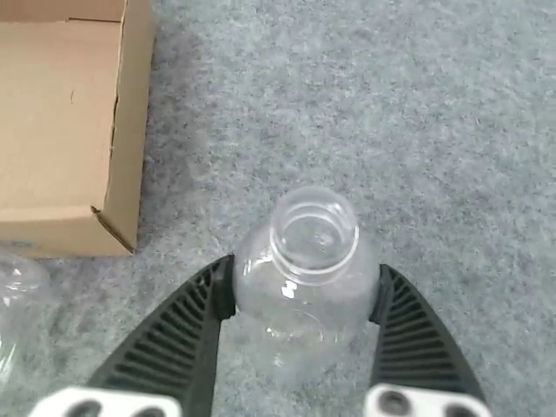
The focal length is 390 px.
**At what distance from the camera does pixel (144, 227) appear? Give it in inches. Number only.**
7.3

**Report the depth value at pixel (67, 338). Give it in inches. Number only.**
6.6

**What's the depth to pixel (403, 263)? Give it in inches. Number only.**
7.4

